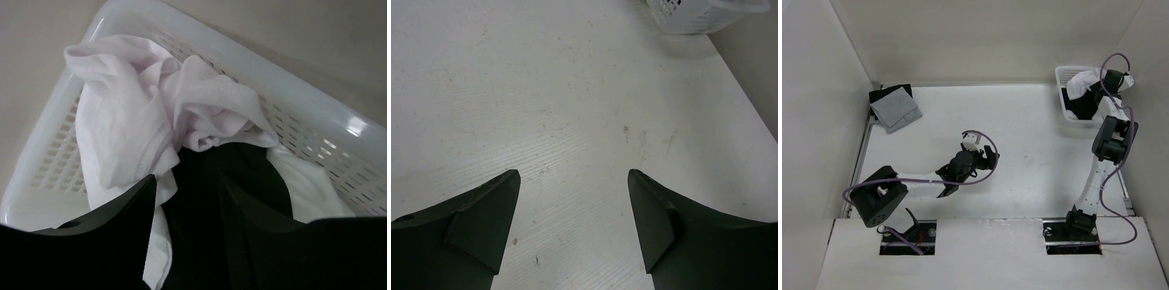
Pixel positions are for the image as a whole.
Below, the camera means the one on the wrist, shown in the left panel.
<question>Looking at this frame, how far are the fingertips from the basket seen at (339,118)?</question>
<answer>9 cm.</answer>
